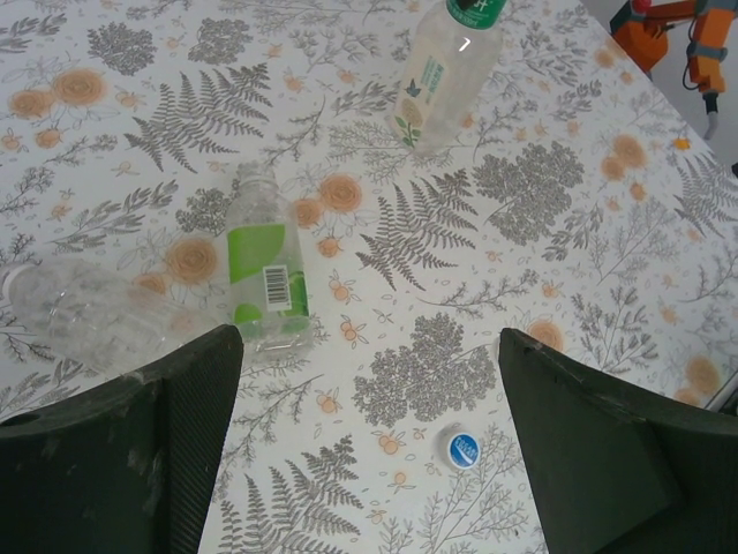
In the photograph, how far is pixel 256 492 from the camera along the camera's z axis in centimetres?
33.0

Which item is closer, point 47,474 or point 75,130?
point 47,474

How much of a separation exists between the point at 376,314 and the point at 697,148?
49.0 cm

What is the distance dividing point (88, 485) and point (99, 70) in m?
0.454

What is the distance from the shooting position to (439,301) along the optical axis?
1.359ft

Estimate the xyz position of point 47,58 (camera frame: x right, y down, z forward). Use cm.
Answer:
(-28.7, -19.9, 40.5)

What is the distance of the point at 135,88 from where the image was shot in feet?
1.361

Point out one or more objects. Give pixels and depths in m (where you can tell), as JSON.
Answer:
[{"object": "mat", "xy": [554, 231], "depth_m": 0.472}, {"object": "clear bottle", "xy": [81, 309]}, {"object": "labelled bottle", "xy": [263, 270], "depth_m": 0.325}, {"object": "blue cap", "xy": [461, 448], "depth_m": 0.360}]

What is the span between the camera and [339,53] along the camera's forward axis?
0.485 m

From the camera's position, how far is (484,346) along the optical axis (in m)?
0.410

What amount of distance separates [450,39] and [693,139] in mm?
425

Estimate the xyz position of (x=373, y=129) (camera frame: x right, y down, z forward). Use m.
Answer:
(0.009, -0.151, 0.461)

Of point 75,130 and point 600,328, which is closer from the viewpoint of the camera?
point 75,130

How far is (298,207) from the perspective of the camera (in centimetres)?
41.3

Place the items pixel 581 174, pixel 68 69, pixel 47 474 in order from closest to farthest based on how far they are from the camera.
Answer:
pixel 47 474 < pixel 68 69 < pixel 581 174

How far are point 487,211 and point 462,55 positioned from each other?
160 mm

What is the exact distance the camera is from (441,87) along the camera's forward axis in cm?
37.7

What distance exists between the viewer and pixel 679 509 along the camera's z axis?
0.213ft
